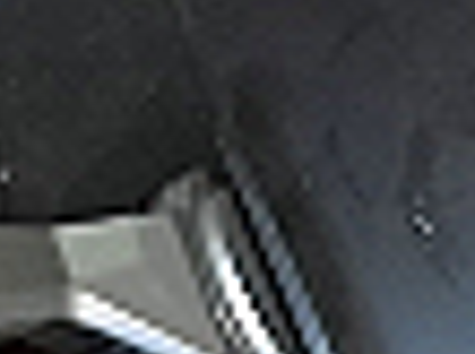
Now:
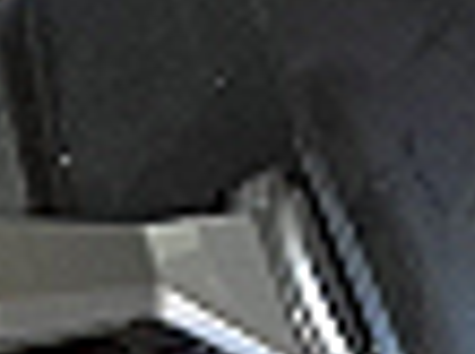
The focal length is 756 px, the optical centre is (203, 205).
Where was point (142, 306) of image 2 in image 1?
[53, 307]
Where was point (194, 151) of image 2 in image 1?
[126, 158]
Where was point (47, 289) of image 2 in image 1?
out of view
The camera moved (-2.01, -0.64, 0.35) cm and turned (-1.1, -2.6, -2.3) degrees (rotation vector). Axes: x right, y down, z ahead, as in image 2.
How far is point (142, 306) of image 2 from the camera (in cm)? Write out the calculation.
Match in image 1: (53, 307)
Lens distortion: small
With the camera's turn undone = (53, 307) rotated by (1.1, 2.6, 2.3) degrees = (85, 286)
Disparity in x = 85 - 142 = -57 px
Pixels from centre = 85 - 203 = -118 px
Depth = (focal length * move right - pixels from centre * move ahead) / disparity = (756 * (-2.01) - (-118) * 0.35) / (-57) = (-1519.56 - (-41.3)) / (-57) = -1478.26 / (-57) = 25.9 cm
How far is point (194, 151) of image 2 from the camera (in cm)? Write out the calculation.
Match in image 1: (126, 158)
Lens distortion: small
With the camera's turn undone = (126, 158) rotated by (1.1, 2.6, 2.3) degrees = (163, 141)
Disparity in x = 163 - 194 = -31 px
Pixels from centre = 163 - 203 = -40 px
Depth = (focal length * move right - pixels from centre * move ahead) / disparity = (756 * (-2.01) - (-40) * 0.35) / (-31) = (-1519.56 - (-14)) / (-31) = -1505.56 / (-31) = 48.6 cm
